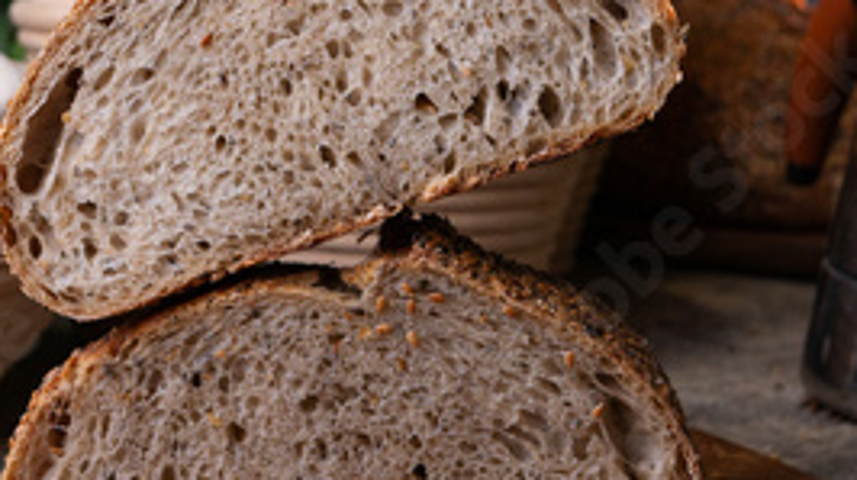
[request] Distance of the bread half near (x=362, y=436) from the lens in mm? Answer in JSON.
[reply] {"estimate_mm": 833}
